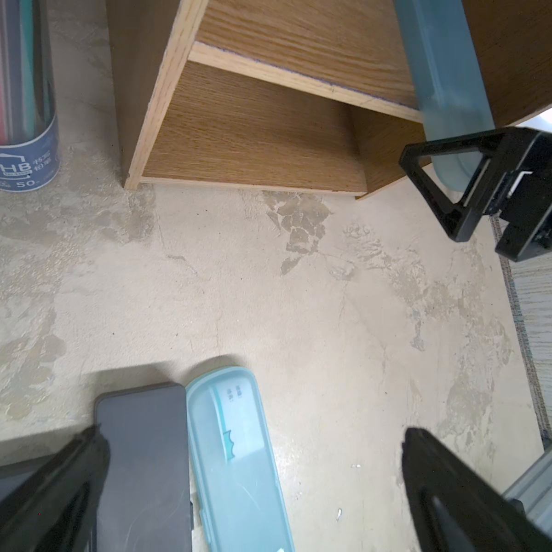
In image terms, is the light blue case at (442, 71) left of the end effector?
no
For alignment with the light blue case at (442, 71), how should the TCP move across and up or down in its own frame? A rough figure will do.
It's 5 inches right and 4 inches up in the gripper's frame.
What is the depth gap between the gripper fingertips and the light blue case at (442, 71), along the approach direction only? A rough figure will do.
8 inches or so.
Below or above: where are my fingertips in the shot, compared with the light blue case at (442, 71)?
In the shot, the fingertips are below the light blue case at (442, 71).
